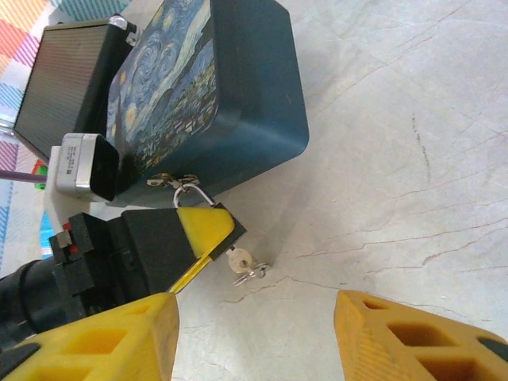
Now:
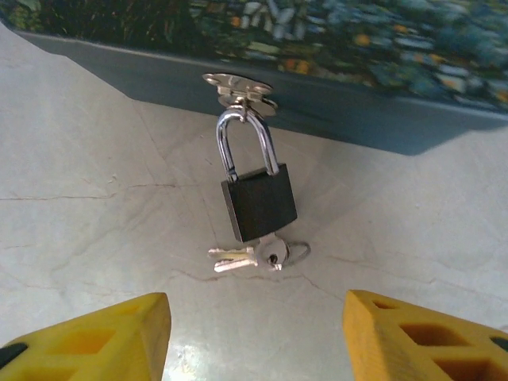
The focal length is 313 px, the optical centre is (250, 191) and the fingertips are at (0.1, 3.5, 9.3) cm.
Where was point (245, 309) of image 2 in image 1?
[263, 312]
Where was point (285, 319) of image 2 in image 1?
[286, 310]
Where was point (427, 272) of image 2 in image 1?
[358, 241]
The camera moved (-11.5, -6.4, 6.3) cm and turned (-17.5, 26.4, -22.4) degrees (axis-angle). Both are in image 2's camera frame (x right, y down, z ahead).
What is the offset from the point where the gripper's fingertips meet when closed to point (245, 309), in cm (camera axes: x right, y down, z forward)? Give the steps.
Match in image 1: (263, 312)
Lens distortion: small
Corrected for the turn = (263, 312) rotated by (17.5, -26.4, 22.4) degrees = (85, 186)
Disparity in x = 85 − 245 = -160 px
Pixels from centre = 85 − 250 = -165 px
Depth = (focal length × move right − pixels from centre × move ahead) / disparity = (313 × (-11.5) − (-165) × 6.3) / (-160) = (-3599.5 − (-1039.5)) / (-160) = -2560 / (-160) = 16.0 cm
Right of the camera = (x − centre x) × depth / focal length = (245 − 250) × 16.0 / 313 = -0.3 cm
Down from the camera = (y − centre y) × depth / focal length = (309 − 191) × 16.0 / 313 = 6.0 cm
Offset = (right, down, depth) − fingertips = (-0.3, 6.0, 16.0) − (0.1, 3.5, 9.3) = (-0.4, 2.5, 6.7) cm
Between the fingers? no
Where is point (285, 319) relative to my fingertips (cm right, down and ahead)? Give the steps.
Match in image 1: (286, 310)
Lens distortion: small
Corrected for the turn = (286, 310) rotated by (17.5, -26.4, 22.4) degrees = (111, 191)
Disparity in x = 111 − 285 = -174 px
Pixels from centre = 111 − 250 = -139 px
Depth = (focal length × move right − pixels from centre × move ahead) / disparity = (313 × (-11.5) − (-139) × 6.3) / (-174) = (-3599.5 − (-875.7)) / (-174) = -2723.8 / (-174) = 15.7 cm
Right of the camera = (x − centre x) × depth / focal length = (285 − 250) × 15.7 / 313 = 1.8 cm
Down from the camera = (y − centre y) × depth / focal length = (319 − 191) × 15.7 / 313 = 6.4 cm
Offset = (right, down, depth) − fingertips = (1.8, 6.4, 15.7) − (0.1, 3.5, 9.3) = (1.7, 2.9, 6.4) cm
Between the fingers? no
